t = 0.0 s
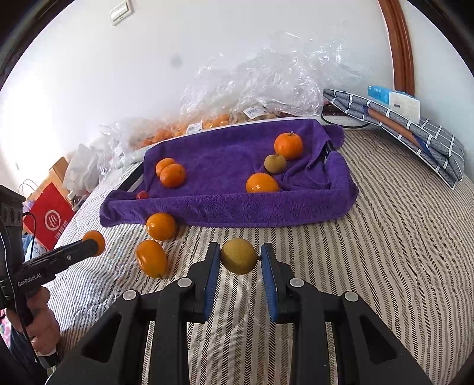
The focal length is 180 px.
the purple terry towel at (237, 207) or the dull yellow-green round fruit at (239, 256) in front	the dull yellow-green round fruit
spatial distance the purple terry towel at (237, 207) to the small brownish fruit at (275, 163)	88 millimeters
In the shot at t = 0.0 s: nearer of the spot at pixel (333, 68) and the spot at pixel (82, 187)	the spot at pixel (333, 68)
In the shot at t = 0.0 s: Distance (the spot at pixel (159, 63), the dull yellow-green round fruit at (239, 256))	574 millimeters
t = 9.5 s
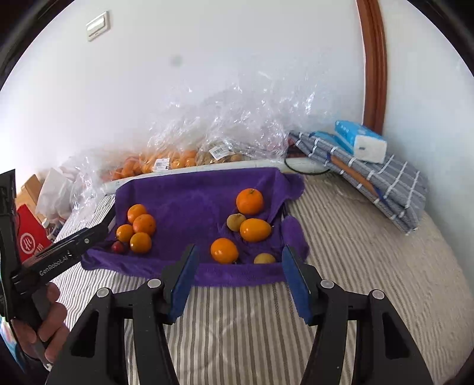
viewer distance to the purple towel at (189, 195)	349 millimeters
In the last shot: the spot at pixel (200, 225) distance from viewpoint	286 millimeters
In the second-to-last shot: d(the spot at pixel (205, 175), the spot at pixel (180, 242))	121 millimeters
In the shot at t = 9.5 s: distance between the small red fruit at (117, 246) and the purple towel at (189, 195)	169 millimeters
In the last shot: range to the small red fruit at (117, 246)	243 millimeters
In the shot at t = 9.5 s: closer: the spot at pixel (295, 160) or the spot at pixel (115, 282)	the spot at pixel (115, 282)
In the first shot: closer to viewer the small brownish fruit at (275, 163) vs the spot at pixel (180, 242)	the spot at pixel (180, 242)
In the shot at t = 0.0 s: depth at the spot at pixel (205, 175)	276 millimeters
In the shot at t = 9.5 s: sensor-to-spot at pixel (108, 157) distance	390 millimeters
